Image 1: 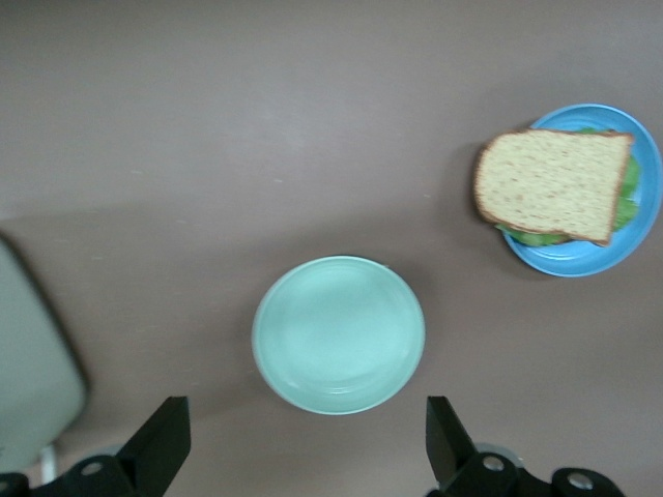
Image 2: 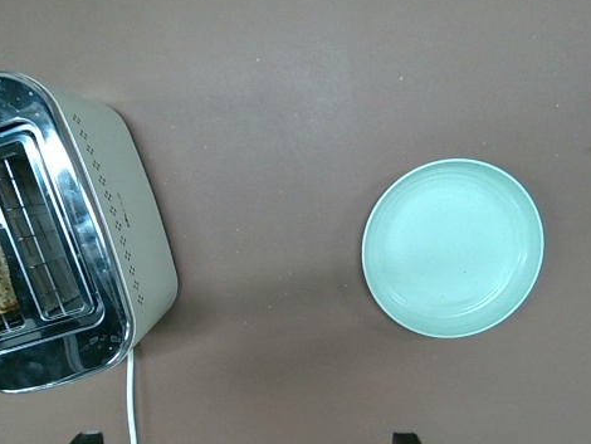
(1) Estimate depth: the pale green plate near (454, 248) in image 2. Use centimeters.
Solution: 55.7
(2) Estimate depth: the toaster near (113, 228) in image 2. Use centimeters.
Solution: 39.6
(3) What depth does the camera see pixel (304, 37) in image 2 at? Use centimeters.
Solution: 53.9
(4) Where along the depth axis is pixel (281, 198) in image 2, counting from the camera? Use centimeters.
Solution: 55.5
